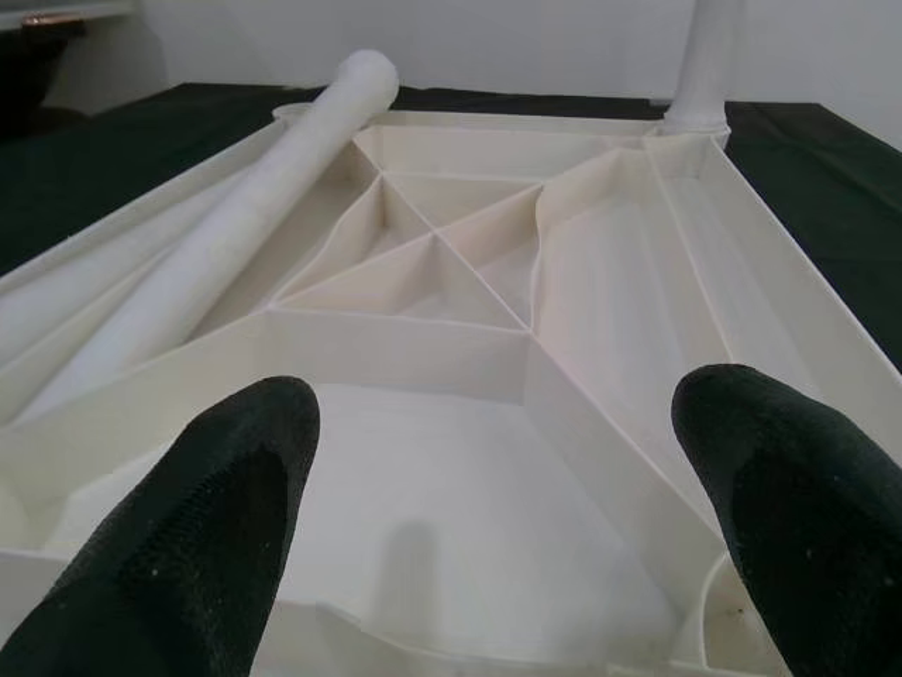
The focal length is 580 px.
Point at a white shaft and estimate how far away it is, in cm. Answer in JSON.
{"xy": [161, 313], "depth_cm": 21.2}
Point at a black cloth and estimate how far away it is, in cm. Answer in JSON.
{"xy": [167, 593], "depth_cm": 5.8}
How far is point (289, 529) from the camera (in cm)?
8.8
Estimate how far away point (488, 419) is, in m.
0.20
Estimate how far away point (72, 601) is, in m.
0.05
